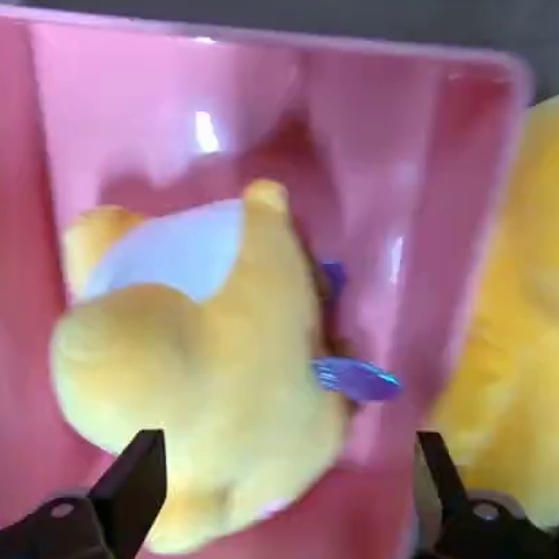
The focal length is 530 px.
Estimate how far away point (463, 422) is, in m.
0.233
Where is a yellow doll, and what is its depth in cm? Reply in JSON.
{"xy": [187, 336], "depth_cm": 21.6}
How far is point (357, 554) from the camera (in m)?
0.350
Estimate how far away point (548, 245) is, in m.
0.217
